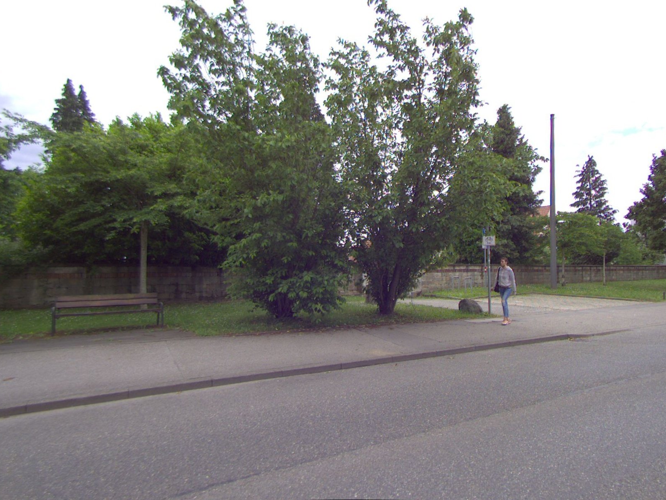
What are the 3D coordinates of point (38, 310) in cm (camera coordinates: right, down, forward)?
(-784, 155, 1146)

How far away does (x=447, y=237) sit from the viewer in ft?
33.6

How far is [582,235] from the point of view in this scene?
21.9m

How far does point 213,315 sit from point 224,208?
287cm

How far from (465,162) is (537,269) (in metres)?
20.5

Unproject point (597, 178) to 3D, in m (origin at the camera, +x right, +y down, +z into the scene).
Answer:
(21.67, -5.67, 32.36)

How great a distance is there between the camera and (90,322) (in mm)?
10164

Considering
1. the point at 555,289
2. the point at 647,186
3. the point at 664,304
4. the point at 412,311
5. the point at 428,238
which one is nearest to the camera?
the point at 428,238

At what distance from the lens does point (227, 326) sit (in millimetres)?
9471

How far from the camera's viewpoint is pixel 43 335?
8.63 metres

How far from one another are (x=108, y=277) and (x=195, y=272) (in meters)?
2.74

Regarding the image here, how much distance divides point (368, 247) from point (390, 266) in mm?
2789

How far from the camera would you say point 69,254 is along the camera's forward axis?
1402cm

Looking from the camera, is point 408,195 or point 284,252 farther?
point 408,195

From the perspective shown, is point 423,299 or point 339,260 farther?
point 423,299

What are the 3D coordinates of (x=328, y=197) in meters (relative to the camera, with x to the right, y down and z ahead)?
(-0.10, -1.14, 9.41)

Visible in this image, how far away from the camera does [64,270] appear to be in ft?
44.0

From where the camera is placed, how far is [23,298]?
12.9 metres

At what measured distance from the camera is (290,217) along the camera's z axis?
9.29 m

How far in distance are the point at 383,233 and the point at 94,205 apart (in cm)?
742

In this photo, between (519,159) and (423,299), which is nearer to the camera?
(519,159)

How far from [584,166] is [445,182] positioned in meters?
29.3

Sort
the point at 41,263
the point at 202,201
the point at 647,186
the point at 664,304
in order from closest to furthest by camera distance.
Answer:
the point at 202,201 < the point at 41,263 < the point at 664,304 < the point at 647,186
